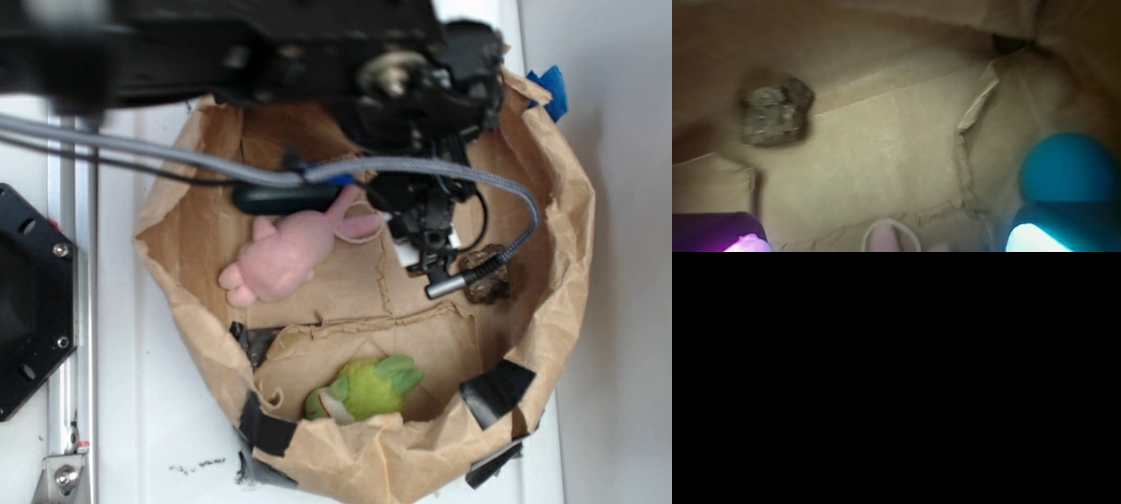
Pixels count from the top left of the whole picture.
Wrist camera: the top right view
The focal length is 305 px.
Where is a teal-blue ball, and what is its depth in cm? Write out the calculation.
Pixel: (1070, 167)
Endpoints: (1022, 168), (1118, 168)
Size in pixels = 1118 − 1022 = 96 px
True size ≈ 3.7 cm
Distance from the camera = focal length × true size / size in pixels = 305 × 3.7 / 96 = 11.8 cm
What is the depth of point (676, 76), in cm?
13.0
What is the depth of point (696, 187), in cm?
15.3
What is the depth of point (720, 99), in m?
0.15
